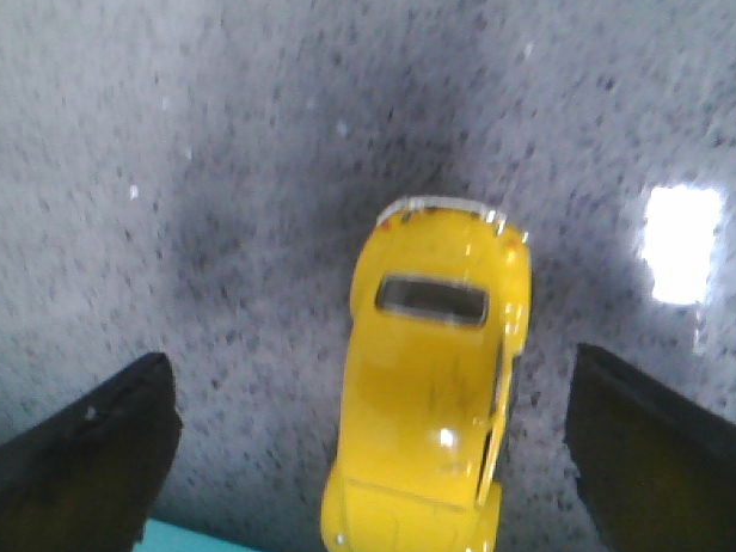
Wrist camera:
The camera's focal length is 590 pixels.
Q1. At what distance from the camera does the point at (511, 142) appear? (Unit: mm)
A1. ~152 mm

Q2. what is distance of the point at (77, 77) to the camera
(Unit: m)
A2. ~0.184 m

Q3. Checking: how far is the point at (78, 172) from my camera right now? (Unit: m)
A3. ~0.189 m

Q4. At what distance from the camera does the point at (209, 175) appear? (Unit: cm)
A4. ~17.7 cm

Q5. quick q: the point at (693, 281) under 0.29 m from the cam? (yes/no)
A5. yes

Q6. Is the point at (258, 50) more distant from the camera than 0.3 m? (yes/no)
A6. no

